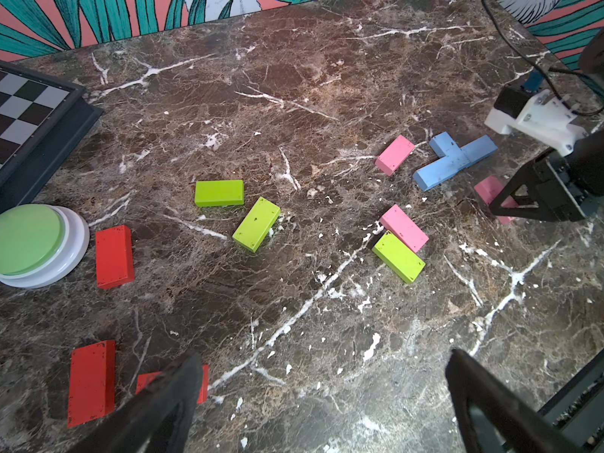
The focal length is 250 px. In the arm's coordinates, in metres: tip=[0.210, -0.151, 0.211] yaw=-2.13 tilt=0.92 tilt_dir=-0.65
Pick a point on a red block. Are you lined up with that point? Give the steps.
Red block: pixel (91, 403)
Where the gripper would land if lowered vertically: (300, 354)
Error right in the picture ≈ -0.188 m
Error up in the picture ≈ -0.037 m
Picture right, in the arm's axes = (cos(yaw), sin(yaw)) = (cos(-2.13), sin(-2.13)) = (-0.531, -0.848)
Picture up, in the arm's axes = (-sin(yaw), cos(yaw)) = (0.848, -0.531)
Move = error right × picture right + error up × picture up = -0.188 × (-0.531, -0.848) + (-0.037) × (0.848, -0.531) = (0.068, 0.179) m
New position = tip + move = (0.210, -0.151) + (0.068, 0.179) = (0.278, 0.028) m
Length of the move = √(0.068² + 0.179²) = 0.191 m
Lined up (within 0.02 m)? 0.191 ≥ 0.02, so no
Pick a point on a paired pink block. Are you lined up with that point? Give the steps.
Paired pink block: pixel (401, 147)
Where the gripper would land if lowered vertically: (300, 354)
Error right in the picture ≈ 0.140 m
Error up in the picture ≈ 0.262 m
Picture right, in the arm's axes = (cos(yaw), sin(yaw)) = (cos(-2.13), sin(-2.13)) = (-0.531, -0.848)
Picture up, in the arm's axes = (-sin(yaw), cos(yaw)) = (0.848, -0.531)
Move = error right × picture right + error up × picture up = 0.140 × (-0.531, -0.848) + 0.262 × (0.848, -0.531) = (0.148, -0.258) m
New position = tip + move = (0.210, -0.151) + (0.148, -0.258) = (0.358, -0.409) m
Length of the move = √(0.148² + (-0.258)²) = 0.297 m
Lined up (within 0.02 m)? 0.297 ≥ 0.02, so no
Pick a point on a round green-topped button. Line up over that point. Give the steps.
Round green-topped button: pixel (25, 239)
Where the gripper would land if lowered vertically: (300, 354)
Error right in the picture ≈ -0.285 m
Error up in the picture ≈ 0.099 m
Picture right, in the arm's axes = (cos(yaw), sin(yaw)) = (cos(-2.13), sin(-2.13)) = (-0.531, -0.848)
Picture up, in the arm's axes = (-sin(yaw), cos(yaw)) = (0.848, -0.531)
Move = error right × picture right + error up × picture up = -0.285 × (-0.531, -0.848) + 0.099 × (0.848, -0.531) = (0.235, 0.189) m
New position = tip + move = (0.210, -0.151) + (0.235, 0.189) = (0.445, 0.038) m
Length of the move = √(0.235² + 0.189²) = 0.302 m
Already lined up (within 0.02 m)? 0.302 ≥ 0.02, so no
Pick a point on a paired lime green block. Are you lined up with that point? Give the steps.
Paired lime green block: pixel (395, 253)
Where the gripper would land if lowered vertically: (300, 354)
Error right in the picture ≈ 0.113 m
Error up in the picture ≈ 0.105 m
Picture right, in the arm's axes = (cos(yaw), sin(yaw)) = (cos(-2.13), sin(-2.13)) = (-0.531, -0.848)
Picture up, in the arm's axes = (-sin(yaw), cos(yaw)) = (0.848, -0.531)
Move = error right × picture right + error up × picture up = 0.113 × (-0.531, -0.848) + 0.105 × (0.848, -0.531) = (0.029, -0.152) m
New position = tip + move = (0.210, -0.151) + (0.029, -0.152) = (0.239, -0.303) m
Length of the move = √(0.029² + (-0.152)²) = 0.155 m
Lined up (within 0.02 m)? 0.155 ≥ 0.02, so no
